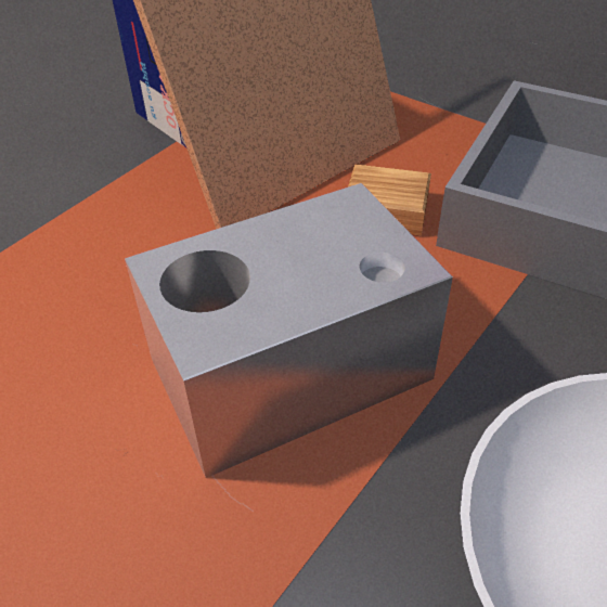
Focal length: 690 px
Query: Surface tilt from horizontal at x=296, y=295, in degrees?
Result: 0 degrees
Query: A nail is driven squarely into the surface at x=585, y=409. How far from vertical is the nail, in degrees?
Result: 50 degrees
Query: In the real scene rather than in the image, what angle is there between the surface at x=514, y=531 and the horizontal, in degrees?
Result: 33 degrees
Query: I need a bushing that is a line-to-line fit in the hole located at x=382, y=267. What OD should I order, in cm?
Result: 2 cm
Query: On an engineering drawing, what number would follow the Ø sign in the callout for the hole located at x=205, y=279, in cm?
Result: 3 cm
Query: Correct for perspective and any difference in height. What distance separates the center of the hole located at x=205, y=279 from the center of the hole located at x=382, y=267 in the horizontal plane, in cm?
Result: 7 cm
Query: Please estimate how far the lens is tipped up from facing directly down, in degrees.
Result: 45 degrees
